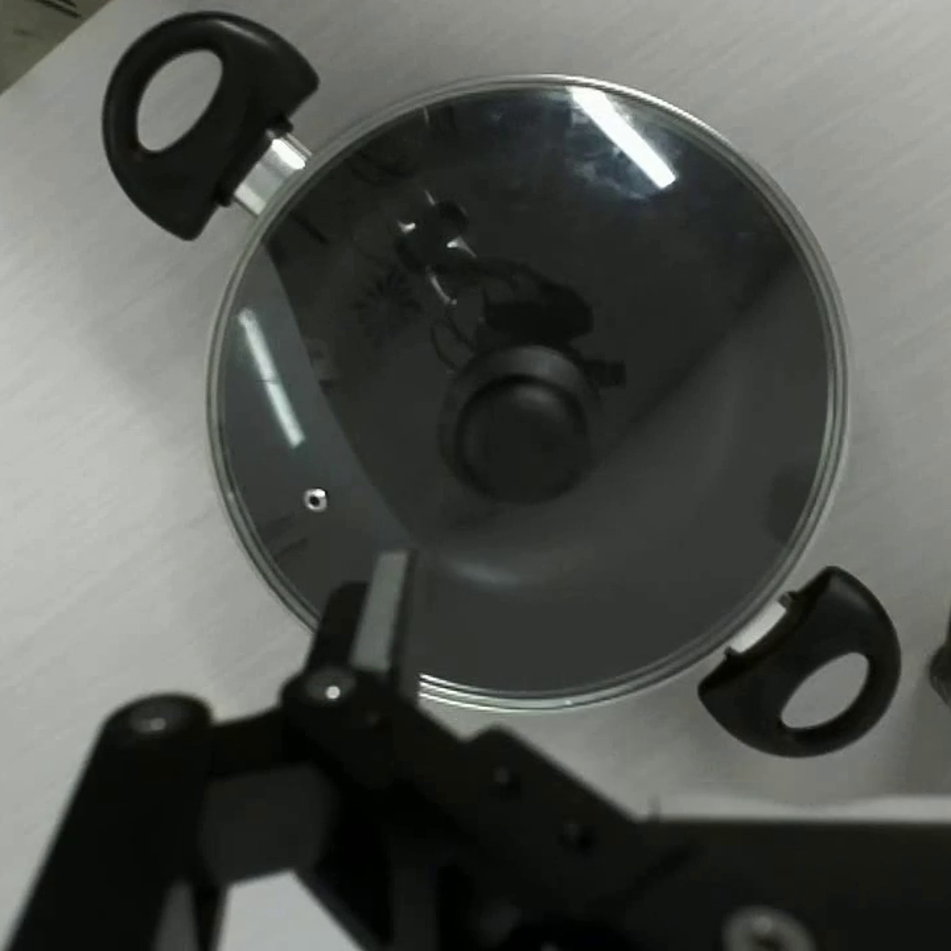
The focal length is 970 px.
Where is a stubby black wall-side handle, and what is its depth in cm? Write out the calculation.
Pixel: (823, 621)
Opposite edges: (743, 742), (884, 607)
Size in the image = √((884 - 743)² + (742 - 607)²) = 195 px
Real size ≈ 8.2 cm
Distance = focal length × real size / size in the image = 970 × 8.2 / 195 = 40.8 cm
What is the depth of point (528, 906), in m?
0.082
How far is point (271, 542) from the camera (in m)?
0.414
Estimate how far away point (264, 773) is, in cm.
10.9
